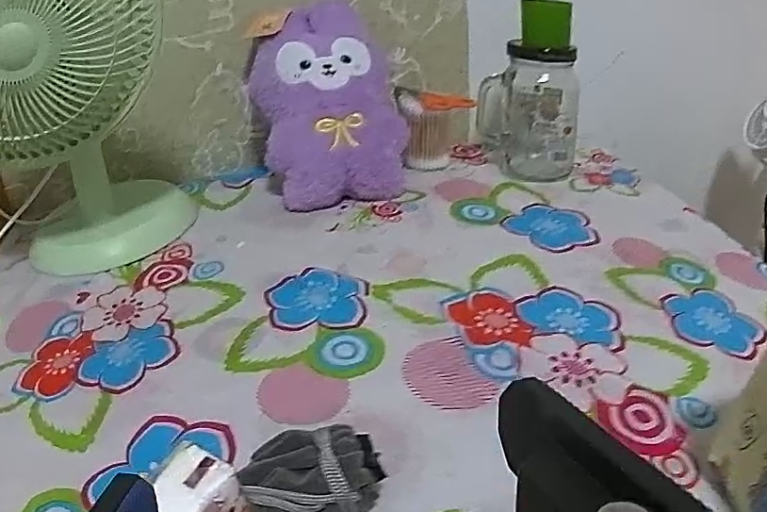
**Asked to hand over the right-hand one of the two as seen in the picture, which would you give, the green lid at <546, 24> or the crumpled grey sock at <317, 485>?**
The green lid

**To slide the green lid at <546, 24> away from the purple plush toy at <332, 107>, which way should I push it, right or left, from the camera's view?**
Right

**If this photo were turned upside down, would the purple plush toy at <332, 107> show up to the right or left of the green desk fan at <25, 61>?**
Left

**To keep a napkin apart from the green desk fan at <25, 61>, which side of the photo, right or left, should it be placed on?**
Right

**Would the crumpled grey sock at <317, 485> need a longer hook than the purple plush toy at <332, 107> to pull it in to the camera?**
No

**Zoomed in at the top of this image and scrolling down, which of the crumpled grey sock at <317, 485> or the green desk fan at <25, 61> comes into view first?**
The green desk fan

